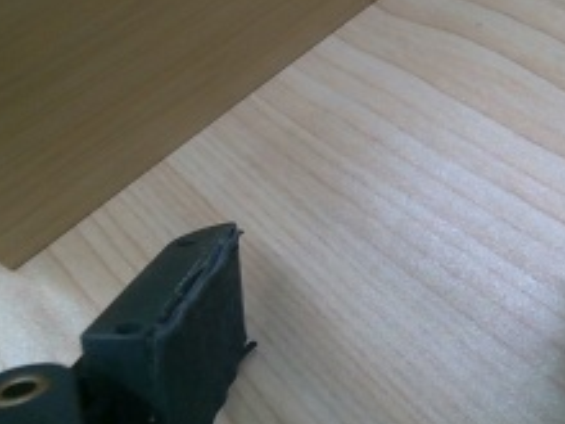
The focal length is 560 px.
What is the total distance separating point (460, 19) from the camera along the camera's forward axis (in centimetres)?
14.1

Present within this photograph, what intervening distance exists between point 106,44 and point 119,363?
62mm

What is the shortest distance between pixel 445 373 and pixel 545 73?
7.9 centimetres

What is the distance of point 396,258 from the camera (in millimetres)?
110

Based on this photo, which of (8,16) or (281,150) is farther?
(281,150)

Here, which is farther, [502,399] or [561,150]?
[561,150]

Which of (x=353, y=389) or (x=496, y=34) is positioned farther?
(x=496, y=34)

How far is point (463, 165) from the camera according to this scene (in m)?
0.118

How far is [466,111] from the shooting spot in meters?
0.126

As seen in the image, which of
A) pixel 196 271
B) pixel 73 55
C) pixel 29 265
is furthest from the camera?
pixel 29 265

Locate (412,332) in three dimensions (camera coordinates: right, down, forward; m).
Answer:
(0.024, 0.023, 0.102)

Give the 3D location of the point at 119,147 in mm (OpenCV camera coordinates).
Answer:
(-32, -13, 121)

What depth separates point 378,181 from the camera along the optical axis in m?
0.120

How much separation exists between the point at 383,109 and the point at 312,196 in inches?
1.13

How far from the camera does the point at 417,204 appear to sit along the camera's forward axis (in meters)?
0.115

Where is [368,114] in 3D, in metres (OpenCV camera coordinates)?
(0.020, -0.023, 0.130)

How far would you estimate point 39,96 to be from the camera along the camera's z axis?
4.02 inches

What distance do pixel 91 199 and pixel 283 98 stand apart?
1.89 inches

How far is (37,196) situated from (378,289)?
0.067m

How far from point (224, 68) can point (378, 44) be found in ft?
0.135

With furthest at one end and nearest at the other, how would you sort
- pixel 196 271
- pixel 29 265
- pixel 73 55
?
pixel 29 265, pixel 73 55, pixel 196 271

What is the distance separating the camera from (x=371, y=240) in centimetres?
11.3

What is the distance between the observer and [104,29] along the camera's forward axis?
0.102 m
